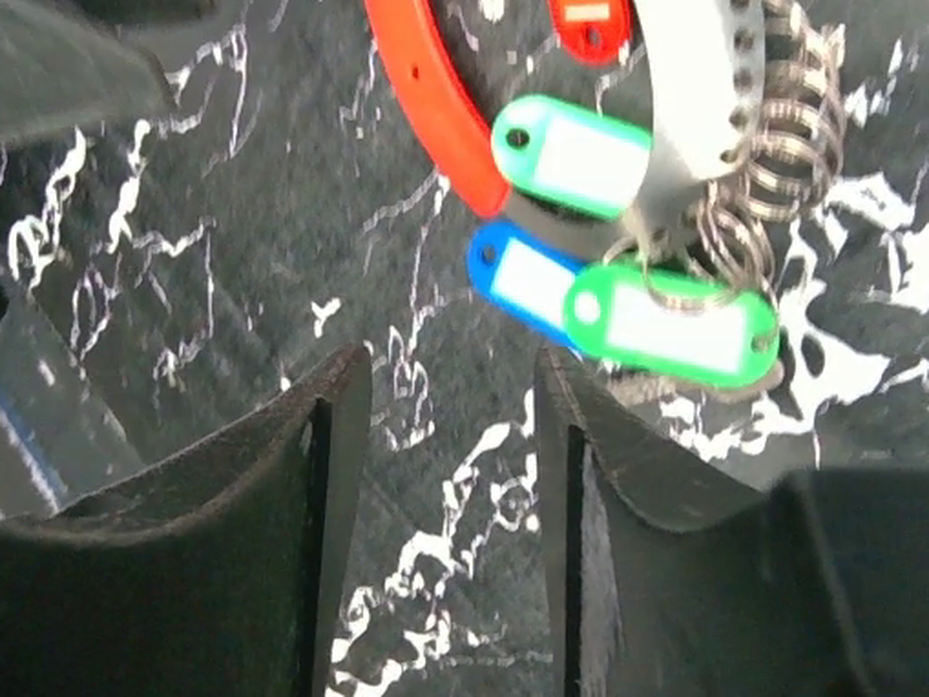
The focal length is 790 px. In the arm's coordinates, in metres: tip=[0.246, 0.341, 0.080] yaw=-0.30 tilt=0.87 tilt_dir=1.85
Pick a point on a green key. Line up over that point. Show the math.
Green key: at (570, 154)
Spot straight below the gripper: (560, 311)
Gap right in the picture ≈ 0.000 m
Gap up in the picture ≈ 0.037 m
Picture right, in the arm's axes = (cos(yaw), sin(yaw)) = (cos(-0.30), sin(-0.30)) = (0.955, -0.296)
Picture up, in the arm's axes = (-sin(yaw), cos(yaw)) = (0.296, 0.955)
Move = gap right × picture right + gap up × picture up = 0.000 × (0.955, -0.296) + 0.037 × (0.296, 0.955) = (0.011, 0.035) m
Target = tip + move = (0.246, 0.341) + (0.011, 0.035) = (0.257, 0.376) m
Distance to move = √(0.011² + 0.035²) = 0.037 m
Already lined up (within 0.02 m)? 0.037 ≥ 0.02, so no
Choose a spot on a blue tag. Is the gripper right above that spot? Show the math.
Blue tag: at (522, 272)
Spot straight below the gripper: (560, 311)
Gap right in the picture ≈ -0.017 m
Gap up in the picture ≈ 0.005 m
Picture right, in the arm's axes = (cos(yaw), sin(yaw)) = (cos(-0.30), sin(-0.30)) = (0.955, -0.296)
Picture up, in the arm's axes = (-sin(yaw), cos(yaw)) = (0.296, 0.955)
Move = gap right × picture right + gap up × picture up = -0.017 × (0.955, -0.296) + 0.005 × (0.296, 0.955) = (-0.015, 0.010) m
Target = tip + move = (0.246, 0.341) + (-0.015, 0.010) = (0.231, 0.351) m
Distance to move = √((-0.015)² + 0.010²) = 0.018 m
Lined up (within 0.02 m)? 0.018 < 0.02, so yes
